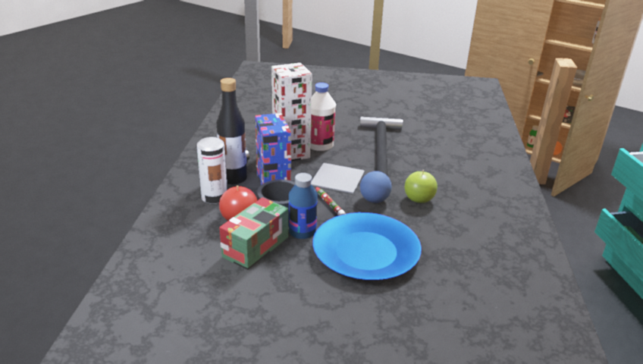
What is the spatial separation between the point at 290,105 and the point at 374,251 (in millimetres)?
405

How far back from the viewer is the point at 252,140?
1.464 metres

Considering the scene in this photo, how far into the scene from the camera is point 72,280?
1.986m

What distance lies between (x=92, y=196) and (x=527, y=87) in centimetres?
200.2

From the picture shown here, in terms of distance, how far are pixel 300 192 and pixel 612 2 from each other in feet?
5.407

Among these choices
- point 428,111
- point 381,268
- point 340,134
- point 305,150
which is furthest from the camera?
point 428,111

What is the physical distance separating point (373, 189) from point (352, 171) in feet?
0.496

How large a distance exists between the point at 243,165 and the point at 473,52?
1.861 meters

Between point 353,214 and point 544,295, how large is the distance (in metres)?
0.383

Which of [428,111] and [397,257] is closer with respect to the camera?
[397,257]

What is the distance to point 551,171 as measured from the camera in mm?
2722

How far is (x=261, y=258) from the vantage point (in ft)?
3.504

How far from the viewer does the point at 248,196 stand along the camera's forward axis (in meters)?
1.131

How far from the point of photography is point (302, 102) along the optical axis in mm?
1311

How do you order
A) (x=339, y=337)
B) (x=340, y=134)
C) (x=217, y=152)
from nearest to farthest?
(x=339, y=337)
(x=217, y=152)
(x=340, y=134)

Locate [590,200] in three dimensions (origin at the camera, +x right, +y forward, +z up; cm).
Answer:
(116.5, 251.8, -8.1)

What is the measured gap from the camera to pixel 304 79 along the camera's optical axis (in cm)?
128.4

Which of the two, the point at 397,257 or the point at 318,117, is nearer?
the point at 397,257

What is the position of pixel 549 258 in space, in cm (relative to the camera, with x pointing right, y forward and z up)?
(42.9, 109.4, -14.5)

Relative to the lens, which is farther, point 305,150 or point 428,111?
point 428,111

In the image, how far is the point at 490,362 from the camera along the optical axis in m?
0.877

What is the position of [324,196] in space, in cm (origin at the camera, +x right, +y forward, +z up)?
(0.7, 123.3, -3.0)

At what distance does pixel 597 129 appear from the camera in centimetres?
253.8
